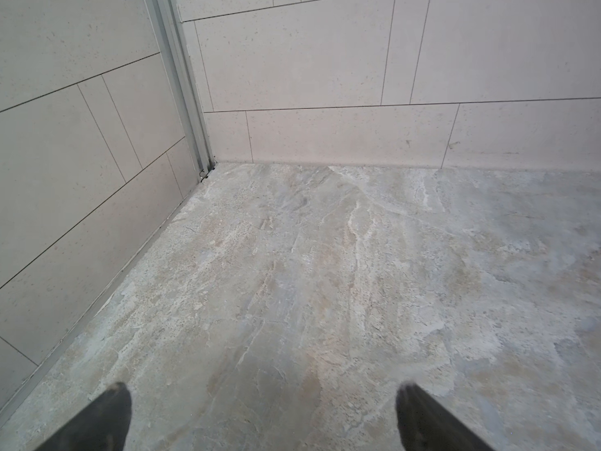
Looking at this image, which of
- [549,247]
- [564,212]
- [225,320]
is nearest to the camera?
[225,320]

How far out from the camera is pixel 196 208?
37.8cm

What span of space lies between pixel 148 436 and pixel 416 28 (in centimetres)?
47.8

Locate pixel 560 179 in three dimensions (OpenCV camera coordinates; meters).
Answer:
(0.309, -0.050, 0.386)

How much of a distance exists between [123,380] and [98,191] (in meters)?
0.227

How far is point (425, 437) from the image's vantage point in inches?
3.10

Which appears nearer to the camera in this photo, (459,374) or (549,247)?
(459,374)

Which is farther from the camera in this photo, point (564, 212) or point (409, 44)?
point (409, 44)

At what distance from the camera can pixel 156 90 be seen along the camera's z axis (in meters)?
0.401

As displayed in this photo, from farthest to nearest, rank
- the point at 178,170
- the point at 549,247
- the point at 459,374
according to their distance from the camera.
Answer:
the point at 178,170 → the point at 549,247 → the point at 459,374

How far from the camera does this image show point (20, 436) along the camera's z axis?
0.554 ft

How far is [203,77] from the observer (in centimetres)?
44.1

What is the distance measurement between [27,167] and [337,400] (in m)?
0.348

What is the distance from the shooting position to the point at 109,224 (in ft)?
1.098

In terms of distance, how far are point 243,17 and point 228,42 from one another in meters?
0.038

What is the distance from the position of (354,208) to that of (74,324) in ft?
1.211

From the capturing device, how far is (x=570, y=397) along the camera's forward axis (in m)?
0.200

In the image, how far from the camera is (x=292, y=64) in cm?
41.1

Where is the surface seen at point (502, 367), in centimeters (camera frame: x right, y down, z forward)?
(14.1, 9.5, 21.4)

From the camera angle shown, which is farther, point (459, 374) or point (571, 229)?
point (571, 229)

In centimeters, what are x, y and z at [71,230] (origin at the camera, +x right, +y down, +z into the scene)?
(-26.9, 0.5, 28.6)

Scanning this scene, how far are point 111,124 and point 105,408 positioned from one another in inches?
14.50

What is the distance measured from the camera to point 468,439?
0.229 ft
